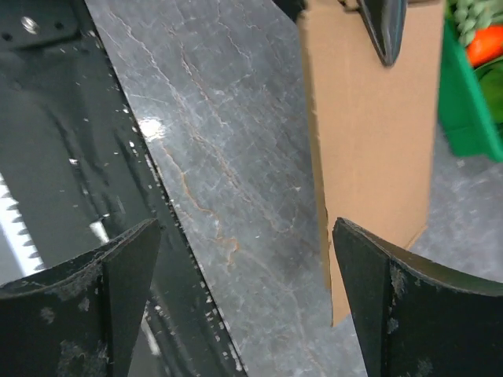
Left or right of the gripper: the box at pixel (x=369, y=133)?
Right.
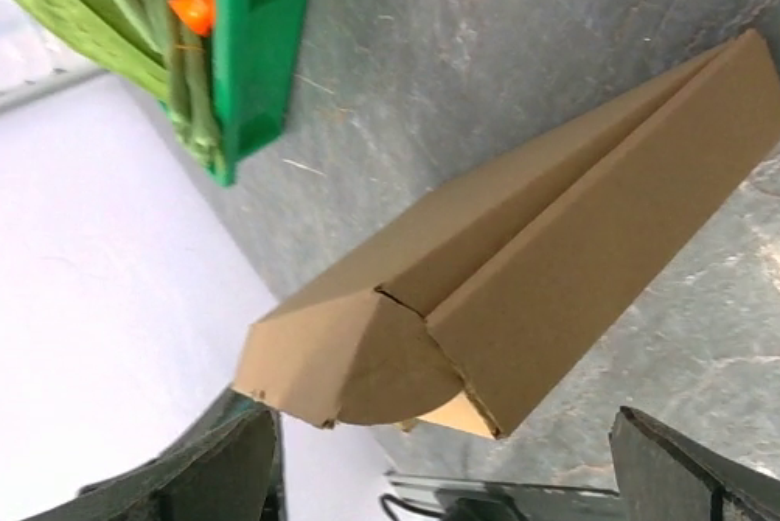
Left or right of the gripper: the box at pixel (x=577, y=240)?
Right.
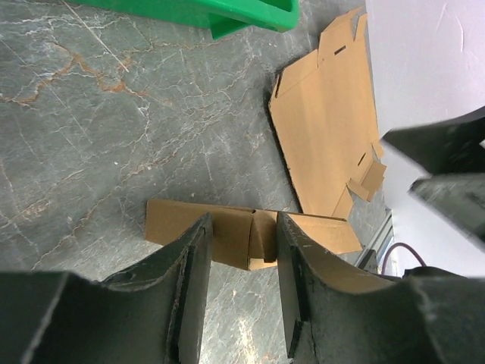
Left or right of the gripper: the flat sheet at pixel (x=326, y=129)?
Right.
